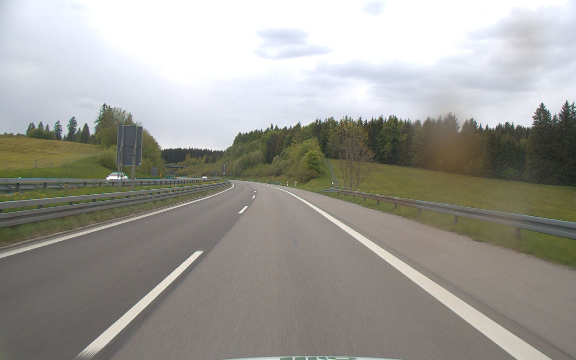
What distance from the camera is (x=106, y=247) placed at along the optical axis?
35.6 feet

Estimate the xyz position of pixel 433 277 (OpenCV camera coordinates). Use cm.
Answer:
(223, 151, 766)

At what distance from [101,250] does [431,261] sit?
6.92 metres

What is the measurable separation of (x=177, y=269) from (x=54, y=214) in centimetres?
731

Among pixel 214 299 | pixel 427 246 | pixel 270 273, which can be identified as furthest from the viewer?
pixel 427 246

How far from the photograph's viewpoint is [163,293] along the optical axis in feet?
21.4

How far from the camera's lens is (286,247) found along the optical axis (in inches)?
433

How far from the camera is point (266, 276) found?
7.64 metres

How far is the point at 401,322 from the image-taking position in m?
5.31

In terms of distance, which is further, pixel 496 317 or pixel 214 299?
pixel 214 299

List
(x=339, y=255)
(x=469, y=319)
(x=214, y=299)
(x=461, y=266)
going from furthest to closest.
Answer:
(x=339, y=255) > (x=461, y=266) > (x=214, y=299) > (x=469, y=319)

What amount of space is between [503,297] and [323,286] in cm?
241

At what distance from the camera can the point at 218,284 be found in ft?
23.3

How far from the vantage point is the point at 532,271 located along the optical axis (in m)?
8.28

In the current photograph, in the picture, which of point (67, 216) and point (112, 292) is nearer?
point (112, 292)

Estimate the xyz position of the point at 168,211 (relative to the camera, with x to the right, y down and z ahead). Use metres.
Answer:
(-6.10, 1.59, 23.85)

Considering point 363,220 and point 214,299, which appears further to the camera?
point 363,220

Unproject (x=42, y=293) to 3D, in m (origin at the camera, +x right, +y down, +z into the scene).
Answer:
(-3.36, 1.49, 6.49)

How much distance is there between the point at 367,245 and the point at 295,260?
2.78 m

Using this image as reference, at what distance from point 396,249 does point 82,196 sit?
41.8 ft

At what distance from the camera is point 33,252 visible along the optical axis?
33.2 ft

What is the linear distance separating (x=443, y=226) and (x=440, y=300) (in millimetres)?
10285

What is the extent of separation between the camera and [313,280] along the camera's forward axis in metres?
7.51
